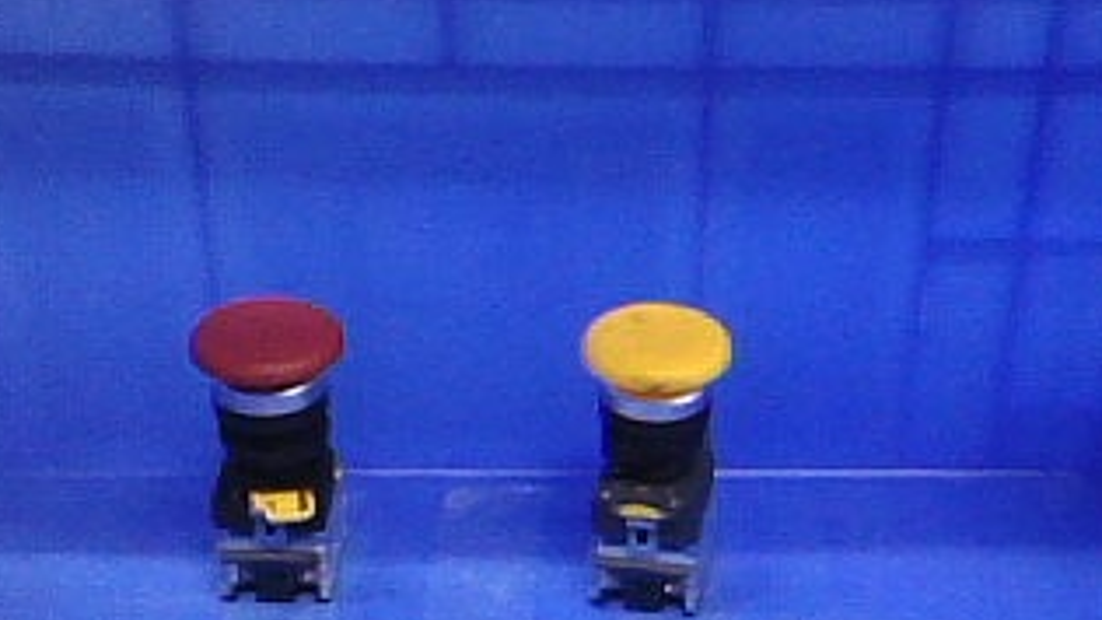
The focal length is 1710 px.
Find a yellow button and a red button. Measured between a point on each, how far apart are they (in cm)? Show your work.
Yellow button: at (659, 348), depth ≈ 40.8 cm
Red button: at (267, 341), depth ≈ 40.9 cm
Difference in the image plane ≈ 9.4 cm
Depth difference = 40.9 - 40.8 = 0.1 cm
Distance = √(difference in the image plane² + depth difference²) = √(9.4² + 0.1²) = 9.4 cm
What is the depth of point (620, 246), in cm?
45.1
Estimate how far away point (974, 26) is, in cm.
42.8
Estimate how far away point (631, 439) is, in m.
0.41
